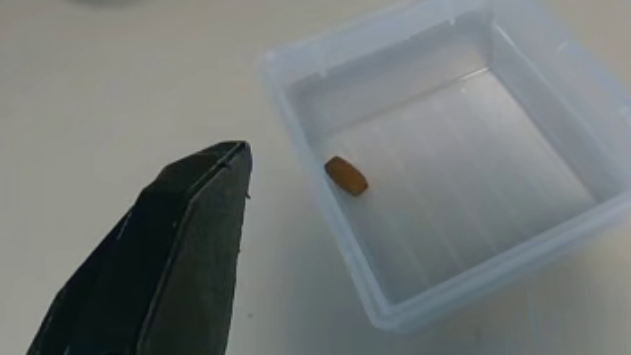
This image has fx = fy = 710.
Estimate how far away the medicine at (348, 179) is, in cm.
30.2
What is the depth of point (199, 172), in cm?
10.7
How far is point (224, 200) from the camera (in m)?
0.11
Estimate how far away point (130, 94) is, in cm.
34.8
